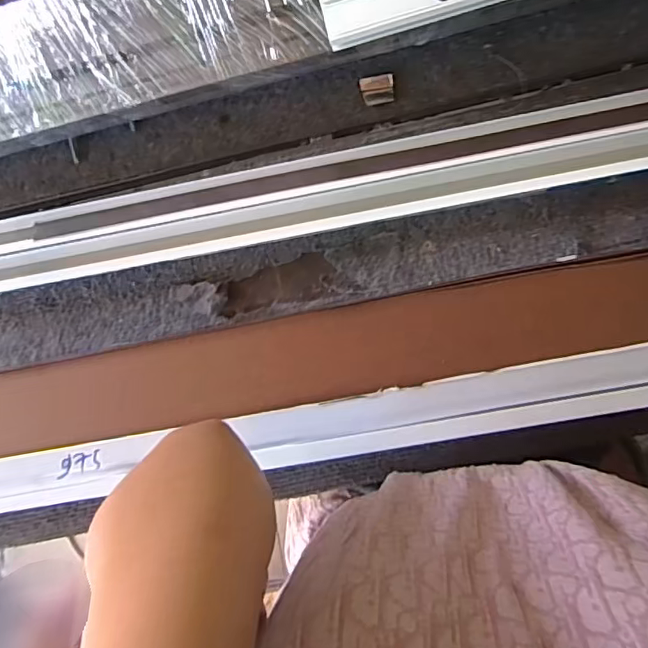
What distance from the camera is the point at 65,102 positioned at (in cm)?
36.4

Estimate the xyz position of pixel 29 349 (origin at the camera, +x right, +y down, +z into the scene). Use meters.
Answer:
(-0.234, 0.016, 0.443)

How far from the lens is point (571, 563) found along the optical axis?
0.251 meters

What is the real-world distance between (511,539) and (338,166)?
256mm

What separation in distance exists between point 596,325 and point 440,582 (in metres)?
0.207

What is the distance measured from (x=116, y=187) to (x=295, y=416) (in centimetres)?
22.3

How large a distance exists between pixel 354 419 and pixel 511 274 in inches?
5.87

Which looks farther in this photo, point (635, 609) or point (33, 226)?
point (33, 226)

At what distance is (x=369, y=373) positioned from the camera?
0.379 m

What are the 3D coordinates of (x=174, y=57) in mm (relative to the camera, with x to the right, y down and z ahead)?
(-100, -182, 345)

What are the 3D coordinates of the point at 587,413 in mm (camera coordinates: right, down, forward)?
(184, 59, 376)

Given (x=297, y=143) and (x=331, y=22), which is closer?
(x=331, y=22)

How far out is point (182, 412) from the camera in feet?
1.278

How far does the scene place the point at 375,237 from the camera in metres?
0.386

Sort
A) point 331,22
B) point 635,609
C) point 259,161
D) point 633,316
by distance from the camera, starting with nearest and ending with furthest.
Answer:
1. point 635,609
2. point 331,22
3. point 633,316
4. point 259,161

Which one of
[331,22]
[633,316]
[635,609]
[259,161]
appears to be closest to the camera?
[635,609]

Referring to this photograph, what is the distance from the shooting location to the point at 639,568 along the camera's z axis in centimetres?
22.8

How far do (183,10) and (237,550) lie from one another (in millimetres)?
326

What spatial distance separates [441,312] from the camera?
36.5 centimetres

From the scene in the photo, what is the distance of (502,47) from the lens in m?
0.354

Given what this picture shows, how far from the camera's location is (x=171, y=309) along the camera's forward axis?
1.369ft

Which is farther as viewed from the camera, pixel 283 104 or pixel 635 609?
pixel 283 104

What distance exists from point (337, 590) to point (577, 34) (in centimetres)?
37.4
